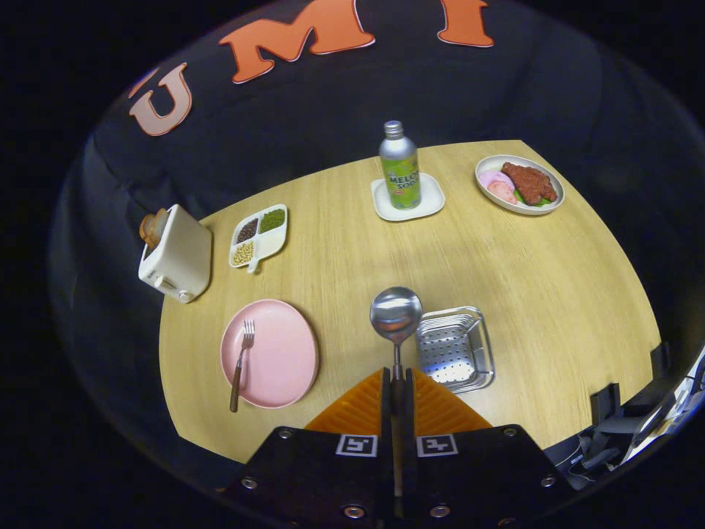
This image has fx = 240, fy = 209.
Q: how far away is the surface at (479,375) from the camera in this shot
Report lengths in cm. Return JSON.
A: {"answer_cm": 25.8}
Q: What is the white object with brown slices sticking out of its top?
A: A toaster
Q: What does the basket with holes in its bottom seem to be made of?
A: Shiny metal
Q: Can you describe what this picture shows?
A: A gripper holds a metal spoon over a light wooden table set with a toaster, a pink plate with a fork, a divided dish, a green and silver bottle, a metal basket and a plate of food.
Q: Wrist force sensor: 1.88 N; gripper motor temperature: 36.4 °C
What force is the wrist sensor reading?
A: The wrist force sensor reads 1.88 N.
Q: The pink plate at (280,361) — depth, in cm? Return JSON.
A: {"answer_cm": 35.8}
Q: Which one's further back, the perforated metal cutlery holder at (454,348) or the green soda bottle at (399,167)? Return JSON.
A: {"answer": "green soda bottle"}
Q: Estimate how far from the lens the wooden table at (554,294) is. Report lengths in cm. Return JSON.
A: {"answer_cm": 27.2}
